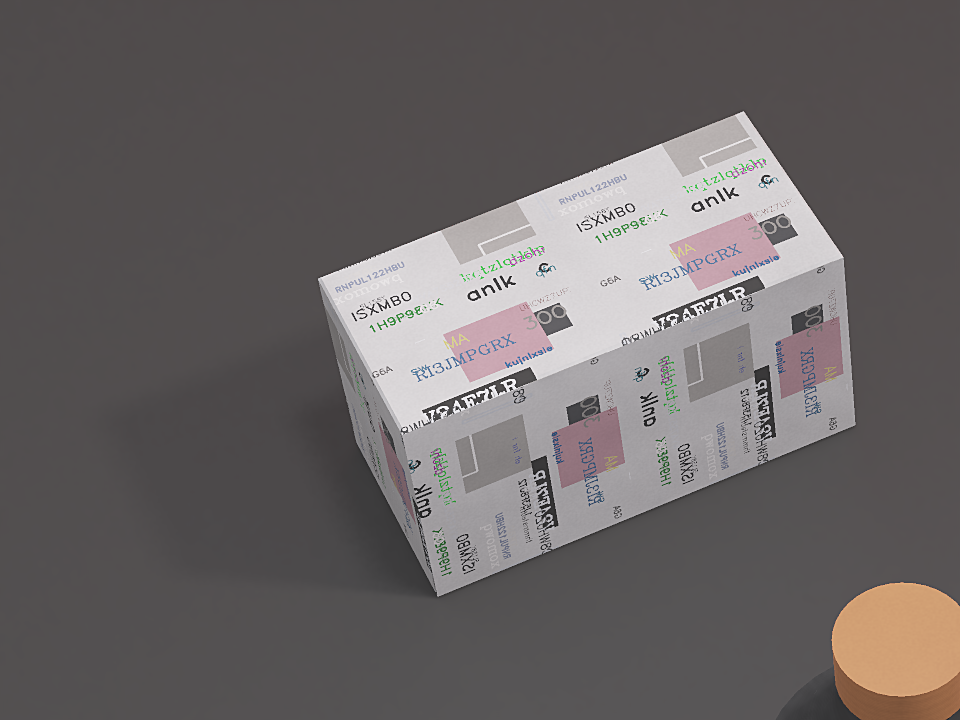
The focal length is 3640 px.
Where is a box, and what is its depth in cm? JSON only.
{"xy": [593, 350], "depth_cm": 96.3}
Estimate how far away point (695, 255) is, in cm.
98.0
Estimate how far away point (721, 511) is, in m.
1.015
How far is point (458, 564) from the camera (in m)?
1.000
